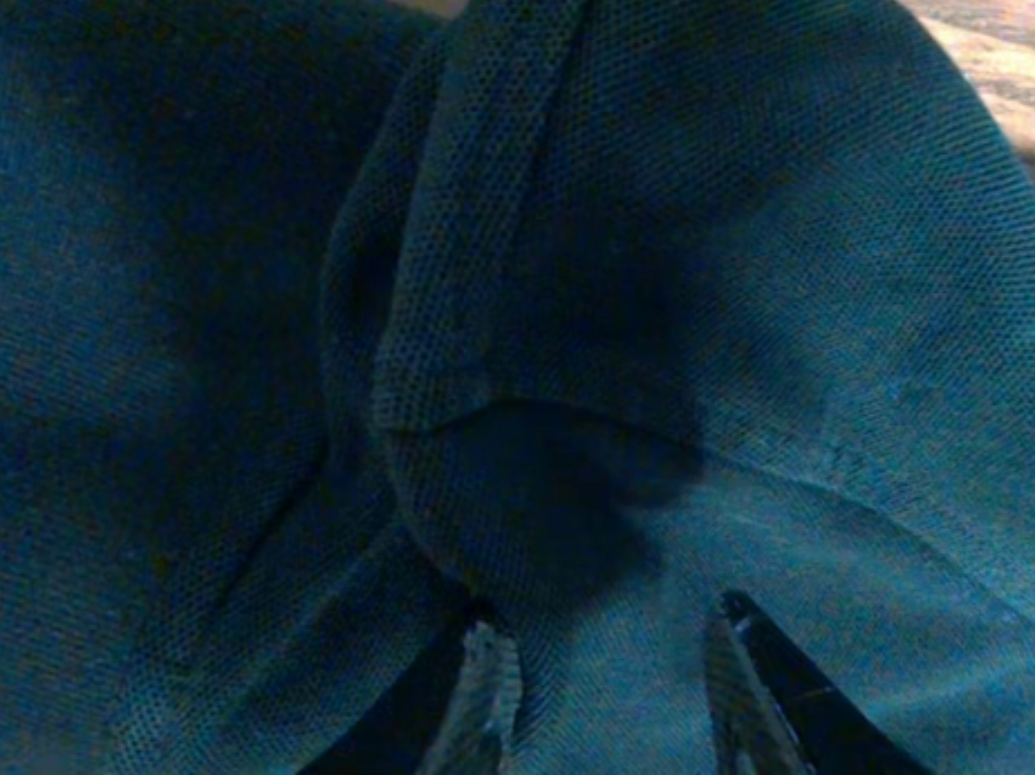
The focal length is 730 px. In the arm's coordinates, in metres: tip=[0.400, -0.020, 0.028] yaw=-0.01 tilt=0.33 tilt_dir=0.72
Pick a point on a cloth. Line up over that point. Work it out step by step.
Cloth: pixel (570, 305)
Going straight down, the gripper lands at: (590, 596)
Gap right in the picture ≈ -0.001 m
Gap up in the picture ≈ 0.040 m
Picture right, in the arm's axes = (cos(yaw), sin(yaw)) = (cos(-0.01), sin(-0.01)) = (1.000, -0.010)
Picture up, in the arm's axes = (-sin(yaw), cos(yaw)) = (0.010, 1.000)
Move = gap right × picture right + gap up × picture up = -0.001 × (1.000, -0.010) + 0.040 × (0.010, 1.000) = (-0.001, 0.040) m
New position = tip + move = (0.400, -0.020) + (-0.001, 0.040) = (0.399, 0.020) m
Distance to move = √((-0.001)² + 0.040²) = 0.040 m
Lined up before the move (within 0.02 m)? 0.040 ≥ 0.02, so no
